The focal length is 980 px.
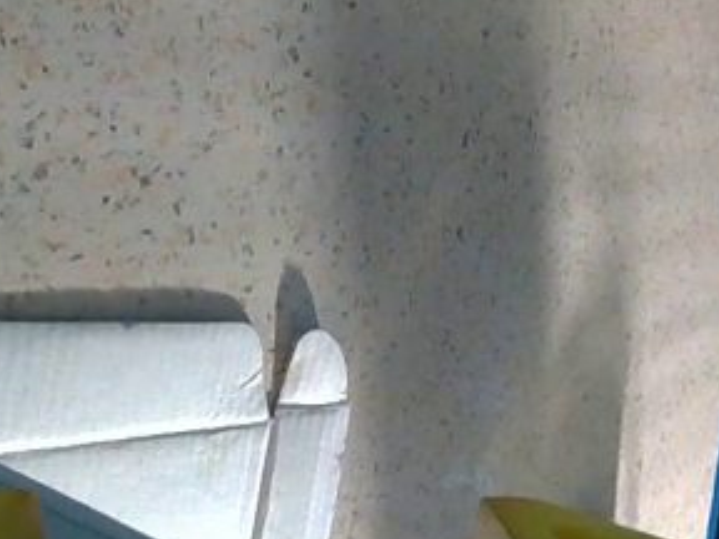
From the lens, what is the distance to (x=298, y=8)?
0.811ft

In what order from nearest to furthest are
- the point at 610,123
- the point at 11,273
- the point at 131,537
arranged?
the point at 131,537 < the point at 11,273 < the point at 610,123

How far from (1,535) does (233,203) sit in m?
0.166

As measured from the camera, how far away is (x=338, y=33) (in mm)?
263

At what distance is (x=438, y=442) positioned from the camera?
0.355 m

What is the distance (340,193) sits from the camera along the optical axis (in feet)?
0.914

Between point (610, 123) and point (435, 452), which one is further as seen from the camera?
point (610, 123)

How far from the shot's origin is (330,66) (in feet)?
0.863

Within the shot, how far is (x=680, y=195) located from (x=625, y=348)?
0.298ft

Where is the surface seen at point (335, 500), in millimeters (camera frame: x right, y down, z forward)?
(-8, 70, 307)

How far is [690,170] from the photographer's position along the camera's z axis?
540mm

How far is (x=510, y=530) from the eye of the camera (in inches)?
3.29

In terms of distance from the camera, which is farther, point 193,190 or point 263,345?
point 263,345

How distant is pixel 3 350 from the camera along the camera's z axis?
0.190 m

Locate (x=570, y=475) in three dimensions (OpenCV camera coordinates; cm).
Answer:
(9.5, 9.4, 47.1)

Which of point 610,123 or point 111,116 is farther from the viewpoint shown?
point 610,123

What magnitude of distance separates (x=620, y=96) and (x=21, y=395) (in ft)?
1.054

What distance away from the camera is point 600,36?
41.0cm

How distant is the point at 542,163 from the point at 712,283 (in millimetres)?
270

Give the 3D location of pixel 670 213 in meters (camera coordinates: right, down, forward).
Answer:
(0.159, -0.030, 0.525)

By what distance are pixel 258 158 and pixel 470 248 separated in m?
0.124

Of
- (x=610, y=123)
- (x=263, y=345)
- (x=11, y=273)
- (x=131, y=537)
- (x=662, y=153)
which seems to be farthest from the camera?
(x=662, y=153)

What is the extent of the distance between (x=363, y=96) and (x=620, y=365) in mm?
272
